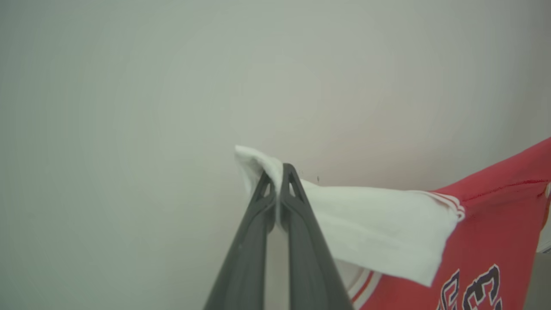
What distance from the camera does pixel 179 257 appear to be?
0.260 m

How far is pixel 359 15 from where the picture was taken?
0.249 m

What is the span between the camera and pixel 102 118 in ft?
0.661

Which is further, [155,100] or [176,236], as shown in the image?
[176,236]

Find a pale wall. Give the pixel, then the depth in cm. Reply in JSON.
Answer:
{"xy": [129, 107], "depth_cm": 20.5}

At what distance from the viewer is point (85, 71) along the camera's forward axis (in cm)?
20.1

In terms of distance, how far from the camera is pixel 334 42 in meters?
0.248

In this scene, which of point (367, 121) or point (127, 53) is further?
point (367, 121)

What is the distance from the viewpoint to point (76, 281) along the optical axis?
230mm

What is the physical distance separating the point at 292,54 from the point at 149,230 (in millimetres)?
266

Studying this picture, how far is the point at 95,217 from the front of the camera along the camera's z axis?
218 millimetres

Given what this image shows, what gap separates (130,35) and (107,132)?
10.2 centimetres

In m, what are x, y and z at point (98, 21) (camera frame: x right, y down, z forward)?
(-0.178, -0.143, 0.197)

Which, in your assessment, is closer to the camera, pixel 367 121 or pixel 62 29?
pixel 62 29

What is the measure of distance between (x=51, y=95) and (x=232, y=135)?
18.2 cm

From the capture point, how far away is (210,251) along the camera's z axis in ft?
0.889

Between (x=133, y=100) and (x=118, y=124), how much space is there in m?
0.028

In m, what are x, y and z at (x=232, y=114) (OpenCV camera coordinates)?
(-0.048, -0.056, 0.233)
